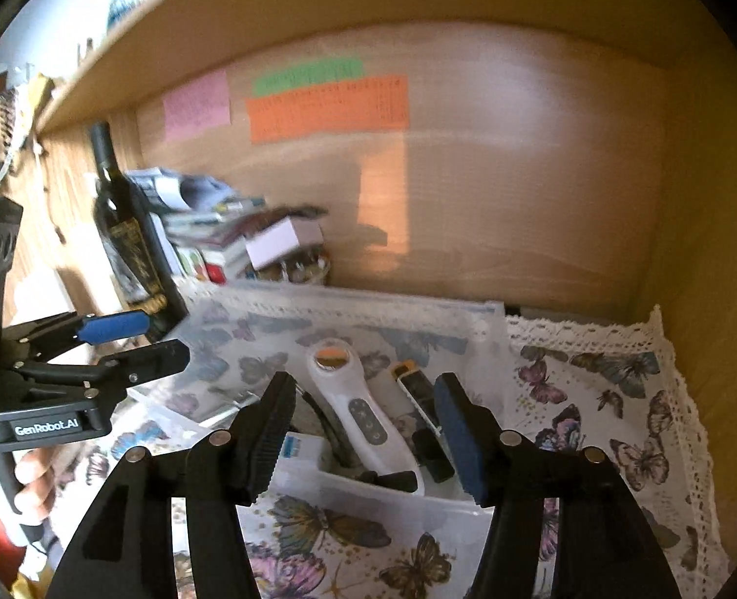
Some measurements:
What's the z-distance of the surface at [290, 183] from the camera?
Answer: 0.360 m
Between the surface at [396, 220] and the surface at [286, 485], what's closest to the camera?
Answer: the surface at [286, 485]
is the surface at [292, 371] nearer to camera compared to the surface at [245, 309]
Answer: yes
